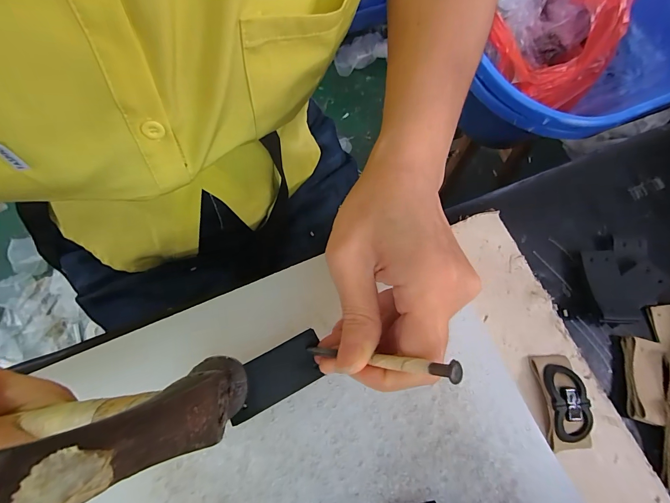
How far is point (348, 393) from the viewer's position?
0.194 meters

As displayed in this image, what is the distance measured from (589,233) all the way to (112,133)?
38.4 centimetres

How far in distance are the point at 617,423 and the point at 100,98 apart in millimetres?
385

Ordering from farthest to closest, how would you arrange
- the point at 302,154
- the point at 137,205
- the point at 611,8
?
the point at 611,8
the point at 302,154
the point at 137,205

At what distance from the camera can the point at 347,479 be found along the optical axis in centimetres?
18.2

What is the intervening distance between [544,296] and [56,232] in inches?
17.07

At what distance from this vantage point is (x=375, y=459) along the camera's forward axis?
18.6cm

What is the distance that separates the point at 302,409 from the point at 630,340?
270mm

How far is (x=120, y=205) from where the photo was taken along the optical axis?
27.8 cm

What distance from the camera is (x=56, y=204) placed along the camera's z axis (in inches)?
11.38

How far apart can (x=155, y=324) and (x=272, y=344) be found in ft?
0.230

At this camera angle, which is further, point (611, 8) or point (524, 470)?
point (611, 8)

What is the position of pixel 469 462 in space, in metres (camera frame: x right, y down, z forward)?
(0.079, 0.124, 0.192)

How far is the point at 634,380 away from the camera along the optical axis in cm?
25.6

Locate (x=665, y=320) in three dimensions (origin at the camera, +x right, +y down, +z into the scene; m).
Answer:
(0.280, 0.058, 0.276)

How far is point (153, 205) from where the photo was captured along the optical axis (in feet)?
0.916

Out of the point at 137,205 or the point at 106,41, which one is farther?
the point at 137,205

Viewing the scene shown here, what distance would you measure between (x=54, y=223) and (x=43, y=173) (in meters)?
0.149

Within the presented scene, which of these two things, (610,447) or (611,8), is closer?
(610,447)

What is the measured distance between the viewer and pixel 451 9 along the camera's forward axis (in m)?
0.207

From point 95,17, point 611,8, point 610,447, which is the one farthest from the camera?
point 611,8

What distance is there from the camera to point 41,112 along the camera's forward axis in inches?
6.53

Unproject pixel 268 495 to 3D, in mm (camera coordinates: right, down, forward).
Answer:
(-36, 132, 177)
